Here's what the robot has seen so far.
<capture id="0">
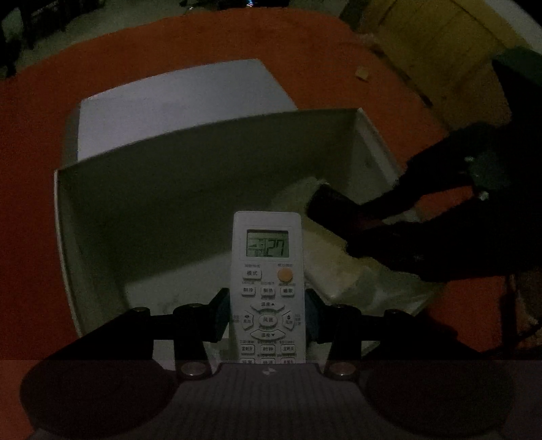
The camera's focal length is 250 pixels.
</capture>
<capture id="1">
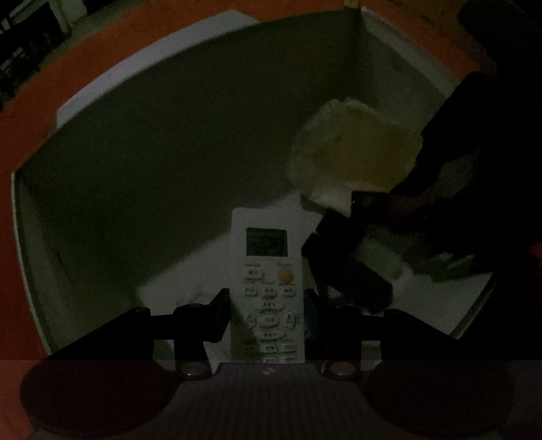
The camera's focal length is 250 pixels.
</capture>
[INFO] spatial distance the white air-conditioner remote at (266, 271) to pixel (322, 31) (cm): 18.8
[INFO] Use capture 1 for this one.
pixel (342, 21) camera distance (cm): 14.7
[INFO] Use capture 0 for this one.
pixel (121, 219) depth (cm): 26.9
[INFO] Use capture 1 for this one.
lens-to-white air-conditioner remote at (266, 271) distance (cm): 14.0
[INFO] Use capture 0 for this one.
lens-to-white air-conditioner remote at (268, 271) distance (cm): 14.0
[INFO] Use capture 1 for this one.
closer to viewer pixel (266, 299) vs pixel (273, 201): pixel (266, 299)
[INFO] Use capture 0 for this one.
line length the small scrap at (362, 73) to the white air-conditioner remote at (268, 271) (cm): 63.4
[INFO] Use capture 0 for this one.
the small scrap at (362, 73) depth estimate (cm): 52.9
